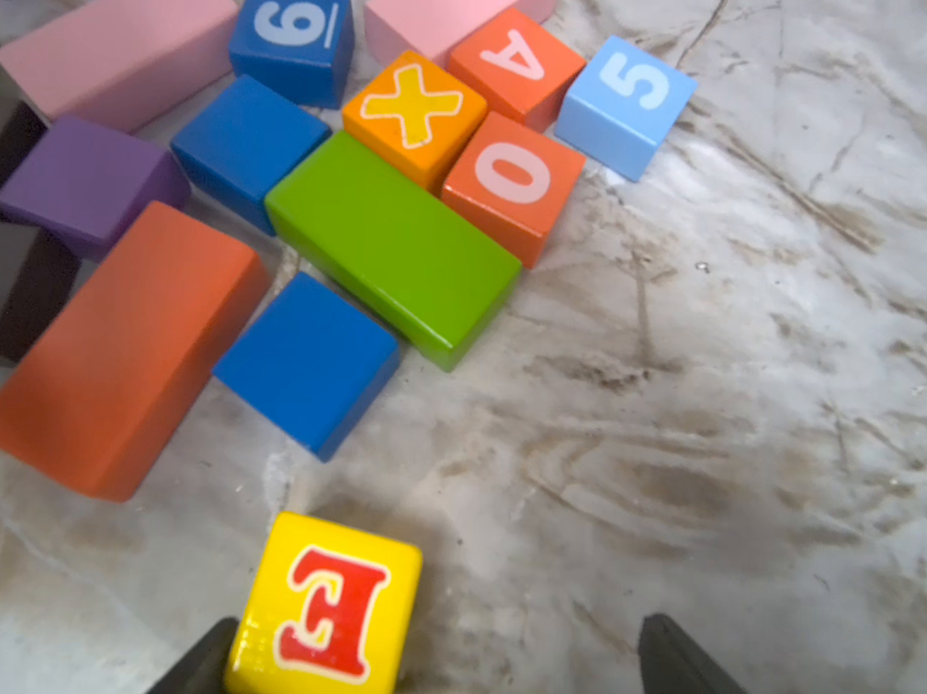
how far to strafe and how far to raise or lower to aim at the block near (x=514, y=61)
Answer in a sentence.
Slide 1.8 centimeters to the right and 10.1 centimeters up.

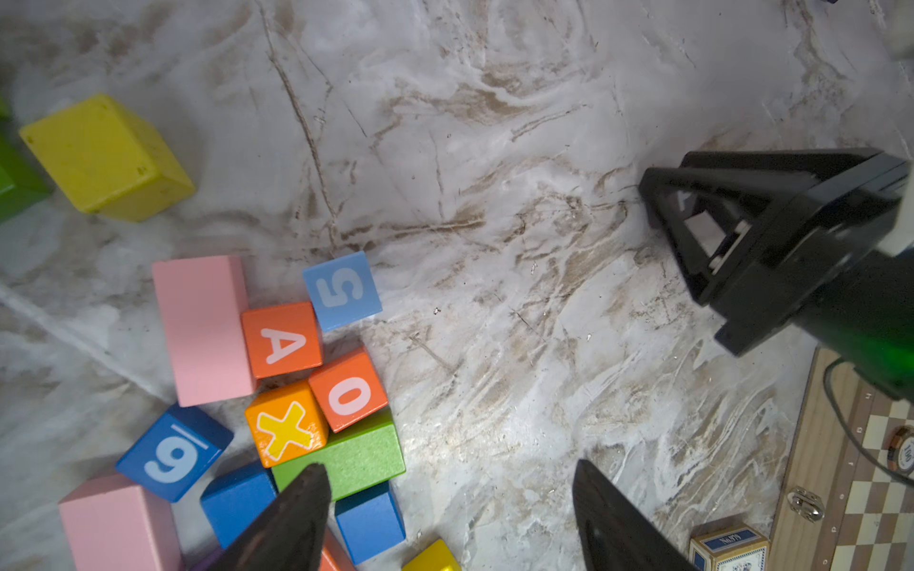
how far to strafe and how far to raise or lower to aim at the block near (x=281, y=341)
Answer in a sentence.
Slide 7.8 centimeters to the left and 0.5 centimeters up.

